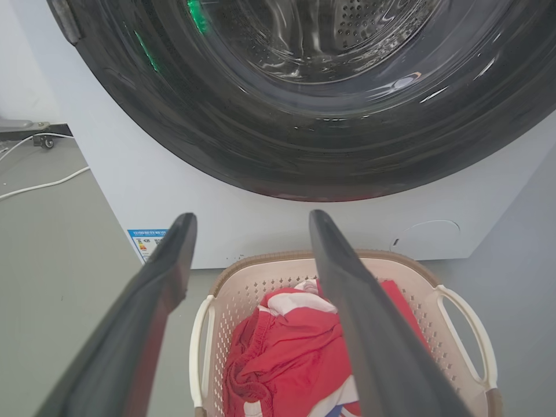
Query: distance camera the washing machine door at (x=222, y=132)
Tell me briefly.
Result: It's roughly 0.295 m from the lens.
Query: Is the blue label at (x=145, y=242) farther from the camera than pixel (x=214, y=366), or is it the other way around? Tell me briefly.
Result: That's the blue label at (x=145, y=242).
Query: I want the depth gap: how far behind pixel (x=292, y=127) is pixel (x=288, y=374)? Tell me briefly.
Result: About 0.048 m.
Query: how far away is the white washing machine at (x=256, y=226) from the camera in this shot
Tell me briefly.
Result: 0.445 m.
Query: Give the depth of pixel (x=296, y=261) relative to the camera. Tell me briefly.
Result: I'd estimate 0.406 m.
